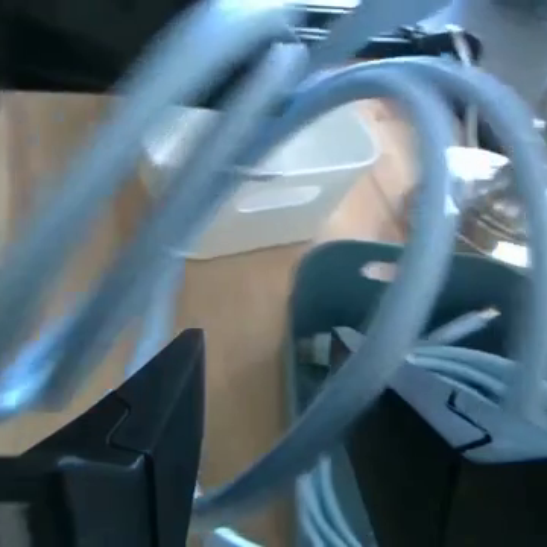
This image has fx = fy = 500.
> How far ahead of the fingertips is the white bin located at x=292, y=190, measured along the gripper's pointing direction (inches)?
approx. 8in
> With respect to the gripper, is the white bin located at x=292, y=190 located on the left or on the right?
right
